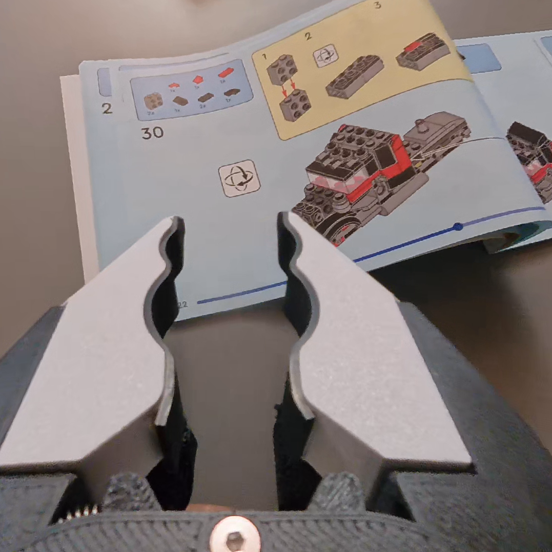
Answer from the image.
Prompt: Given 6.5 cm, is the surface at column 254, row 465 nearer the camera than that?
Response: no

Prompt: If I'm looking through this camera, how far away is the surface at column 263, row 133 in centimetres?
Response: 18.6 cm

Prompt: how far is it the open instruction booklet at column 327, row 136 to the surface at column 254, row 465
Use centimetres.
Response: 13.5 cm

Prompt: Give me the direct distance from the surface at column 115, row 551 to the brown table at column 540, row 359. Use centimetres.
Response: 18.8 cm

Prompt: From where this photo was taken, how far away is the open instruction booklet at column 327, row 136 in centimetres?
Response: 18.0 cm

Prompt: Does the surface at column 315, row 441 appear deeper in the image than the surface at column 115, row 551?
Response: yes

Prompt: Relative to the camera, is the brown table at column 540, row 359 nearer than the surface at column 115, row 455?
Response: no

